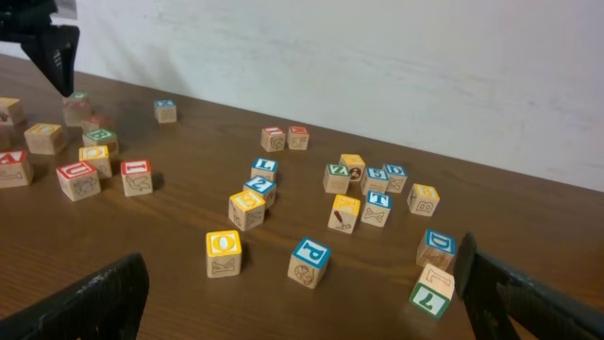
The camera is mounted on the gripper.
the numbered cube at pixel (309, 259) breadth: 3 centimetres
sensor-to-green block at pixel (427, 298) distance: 28 centimetres
